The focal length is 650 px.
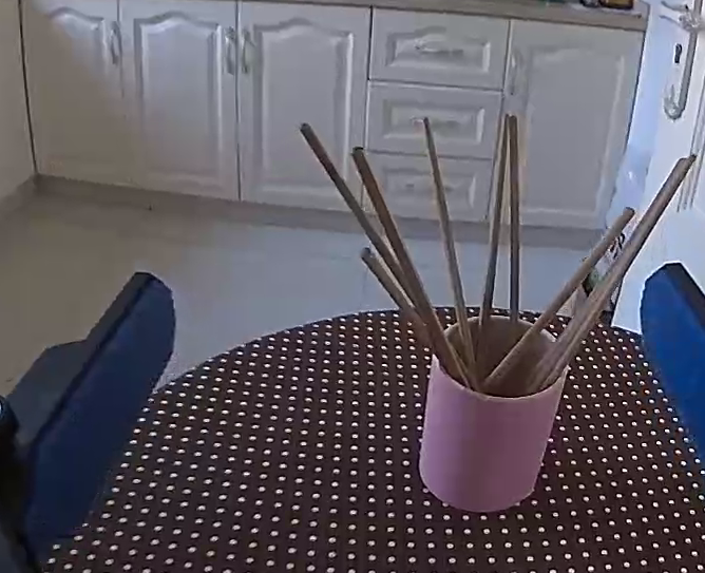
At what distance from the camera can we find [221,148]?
6.602 ft

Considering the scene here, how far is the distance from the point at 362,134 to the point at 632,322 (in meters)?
1.13

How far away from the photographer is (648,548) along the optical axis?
0.37 meters

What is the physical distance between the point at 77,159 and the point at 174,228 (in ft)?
1.51

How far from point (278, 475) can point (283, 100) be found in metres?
1.62

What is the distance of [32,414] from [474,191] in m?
1.97

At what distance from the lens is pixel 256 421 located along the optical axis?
1.550ft

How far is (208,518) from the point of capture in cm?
39.6

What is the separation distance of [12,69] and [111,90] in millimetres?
361

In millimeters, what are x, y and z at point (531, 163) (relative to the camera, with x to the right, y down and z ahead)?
(543, -365, 1915)

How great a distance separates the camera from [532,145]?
188.1cm

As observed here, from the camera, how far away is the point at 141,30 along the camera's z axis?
1.82 meters

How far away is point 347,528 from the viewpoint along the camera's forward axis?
396 millimetres

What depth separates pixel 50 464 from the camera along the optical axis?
86mm

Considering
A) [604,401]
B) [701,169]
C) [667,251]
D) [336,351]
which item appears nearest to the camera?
[604,401]

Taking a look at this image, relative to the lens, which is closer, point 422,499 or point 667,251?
point 422,499

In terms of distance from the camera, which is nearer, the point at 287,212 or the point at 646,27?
the point at 646,27

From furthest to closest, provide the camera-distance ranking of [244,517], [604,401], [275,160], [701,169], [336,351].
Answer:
[275,160] → [701,169] → [336,351] → [604,401] → [244,517]

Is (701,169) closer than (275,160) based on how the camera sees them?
Yes

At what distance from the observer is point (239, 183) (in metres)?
2.08

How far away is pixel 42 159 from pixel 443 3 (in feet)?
4.87

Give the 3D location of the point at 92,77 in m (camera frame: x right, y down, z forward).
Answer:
(-0.855, -0.628, 1.928)

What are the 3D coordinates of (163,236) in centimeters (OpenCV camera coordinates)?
(-58.9, -13.4, 199.2)
